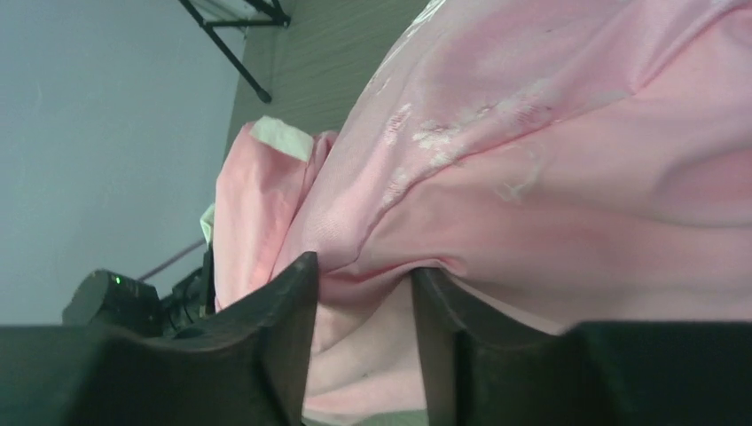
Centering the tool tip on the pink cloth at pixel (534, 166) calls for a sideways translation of 6.0 cm to the right.
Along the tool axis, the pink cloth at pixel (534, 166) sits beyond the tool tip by 1.7 cm.
